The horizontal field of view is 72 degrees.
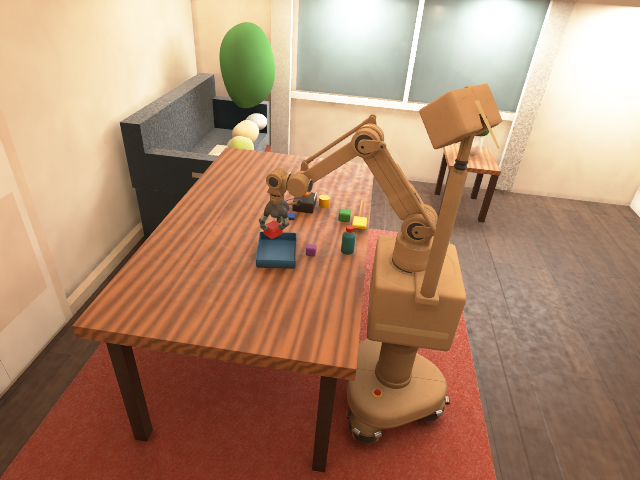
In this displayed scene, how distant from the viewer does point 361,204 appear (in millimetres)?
2358

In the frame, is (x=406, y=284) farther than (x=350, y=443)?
No

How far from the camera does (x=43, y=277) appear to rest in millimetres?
2317

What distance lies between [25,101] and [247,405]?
187.4 cm

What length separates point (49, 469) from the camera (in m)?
1.864

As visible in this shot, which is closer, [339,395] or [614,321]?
[339,395]

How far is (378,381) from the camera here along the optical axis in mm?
2048

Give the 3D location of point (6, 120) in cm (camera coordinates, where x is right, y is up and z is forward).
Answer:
(-148.9, 56.7, 207.5)

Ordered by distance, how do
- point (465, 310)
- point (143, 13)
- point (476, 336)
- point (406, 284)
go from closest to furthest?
point (406, 284) → point (476, 336) → point (465, 310) → point (143, 13)

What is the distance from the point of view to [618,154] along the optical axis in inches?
159.98

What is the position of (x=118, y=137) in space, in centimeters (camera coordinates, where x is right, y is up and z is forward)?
(-139.3, 70.8, 302.0)

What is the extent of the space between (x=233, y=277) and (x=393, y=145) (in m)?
2.946

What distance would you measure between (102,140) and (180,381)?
164.7 cm

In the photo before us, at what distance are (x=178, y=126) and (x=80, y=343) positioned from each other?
70.24 inches

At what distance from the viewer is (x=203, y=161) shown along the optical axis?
293.8cm

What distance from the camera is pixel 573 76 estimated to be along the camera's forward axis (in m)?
3.761

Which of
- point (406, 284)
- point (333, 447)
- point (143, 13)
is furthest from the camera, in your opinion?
point (143, 13)

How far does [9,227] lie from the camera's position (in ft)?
6.717

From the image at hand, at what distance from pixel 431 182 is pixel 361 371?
9.304ft

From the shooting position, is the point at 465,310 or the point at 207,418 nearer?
the point at 207,418

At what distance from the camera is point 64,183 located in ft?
8.316

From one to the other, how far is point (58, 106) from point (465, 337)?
269.3 centimetres

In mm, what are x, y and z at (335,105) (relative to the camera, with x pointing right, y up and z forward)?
(148, 1287, 4180)
